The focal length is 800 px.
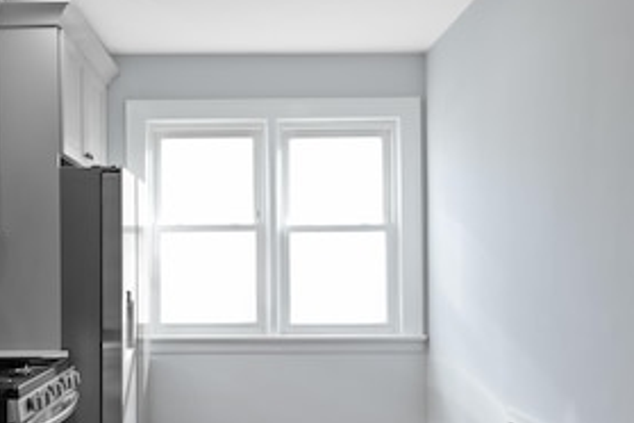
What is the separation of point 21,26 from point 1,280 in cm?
112

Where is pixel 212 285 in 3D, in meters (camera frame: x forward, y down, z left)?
(4.65, 0.44, 0.62)

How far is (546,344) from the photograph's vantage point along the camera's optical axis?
299 centimetres

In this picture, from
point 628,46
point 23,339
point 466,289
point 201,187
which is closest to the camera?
point 628,46

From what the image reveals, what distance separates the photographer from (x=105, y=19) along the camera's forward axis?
3.98 meters

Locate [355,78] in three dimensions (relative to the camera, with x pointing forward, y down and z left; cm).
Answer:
(479, -77, -21)

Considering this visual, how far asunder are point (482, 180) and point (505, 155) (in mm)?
322

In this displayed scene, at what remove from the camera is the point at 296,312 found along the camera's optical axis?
4.70 meters

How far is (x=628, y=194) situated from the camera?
2.44 metres

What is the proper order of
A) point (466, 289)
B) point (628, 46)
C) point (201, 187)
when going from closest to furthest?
point (628, 46), point (466, 289), point (201, 187)

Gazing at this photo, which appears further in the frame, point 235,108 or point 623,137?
point 235,108

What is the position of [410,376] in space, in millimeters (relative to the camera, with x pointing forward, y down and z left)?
(4651, 957, -527)

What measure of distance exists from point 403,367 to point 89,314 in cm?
201

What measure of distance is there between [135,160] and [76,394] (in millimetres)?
1830

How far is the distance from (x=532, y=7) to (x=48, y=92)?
78.6 inches

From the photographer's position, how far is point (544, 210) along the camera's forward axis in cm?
304

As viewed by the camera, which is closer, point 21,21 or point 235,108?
point 21,21

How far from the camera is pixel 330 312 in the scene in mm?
4723

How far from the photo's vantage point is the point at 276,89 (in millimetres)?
4720

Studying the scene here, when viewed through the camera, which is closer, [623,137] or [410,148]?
[623,137]

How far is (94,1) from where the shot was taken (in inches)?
146

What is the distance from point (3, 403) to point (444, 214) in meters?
2.68

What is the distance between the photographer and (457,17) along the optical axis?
13.7ft
